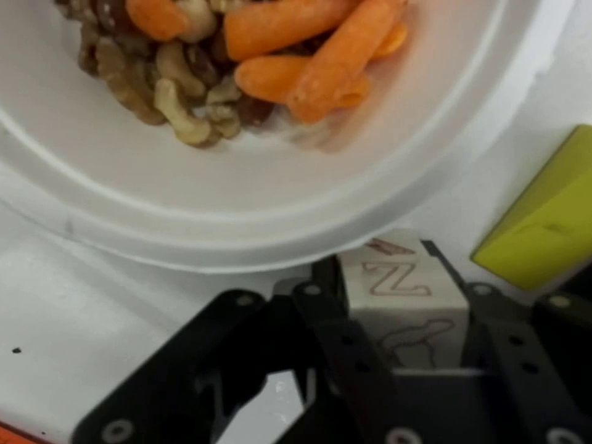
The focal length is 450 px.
**What's the camera depth reading for the spot at column 37, row 195? Answer in inches.**
Approximately 4.2 inches.

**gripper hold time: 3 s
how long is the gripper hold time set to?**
The gripper hold time is 3 seconds.

**From the camera, how far is the spot at column 487, row 353? Answer in inches.**
Approximately 4.0 inches.

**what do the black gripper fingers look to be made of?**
black plastic, with screws

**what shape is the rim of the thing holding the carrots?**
round, curved rim

**Checking: how far is the spot at column 382, row 193 from the spot at column 37, row 195? Answer in inches.**
Approximately 3.2 inches.

**Tell me the distance from the camera to the white cube seen at column 402, row 280. Answer in inches.**
Approximately 5.2 inches.

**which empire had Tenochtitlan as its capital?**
the Aztec Empire

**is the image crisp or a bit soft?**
It's a bit soft, with slightly blurry detail throughout.

